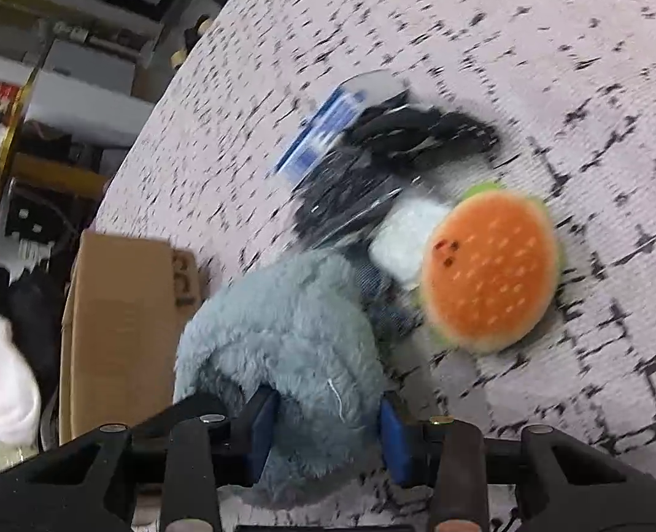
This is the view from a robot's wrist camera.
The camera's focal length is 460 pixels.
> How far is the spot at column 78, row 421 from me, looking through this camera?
22.7 cm
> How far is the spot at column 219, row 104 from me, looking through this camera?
45.4 cm
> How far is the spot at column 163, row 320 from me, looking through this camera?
30.3 cm
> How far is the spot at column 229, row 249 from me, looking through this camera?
35.5 cm
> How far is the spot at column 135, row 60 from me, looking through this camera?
282.5 cm
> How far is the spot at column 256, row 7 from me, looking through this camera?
44.1 cm
